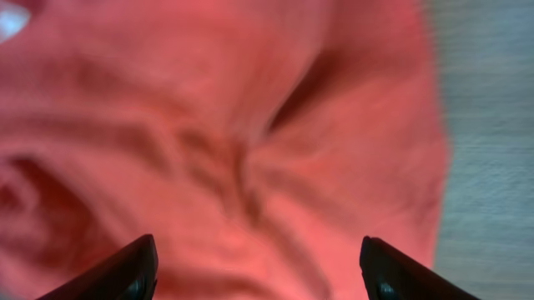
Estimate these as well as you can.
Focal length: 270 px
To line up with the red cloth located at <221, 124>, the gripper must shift left.
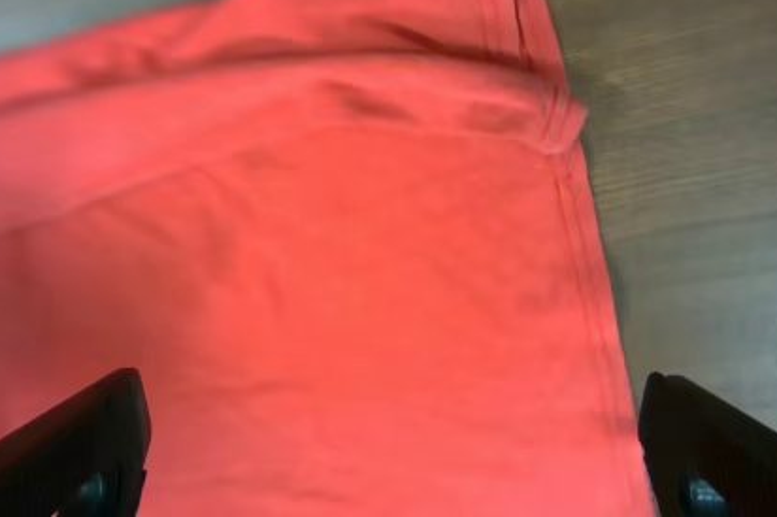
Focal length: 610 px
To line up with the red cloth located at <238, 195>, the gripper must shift left.
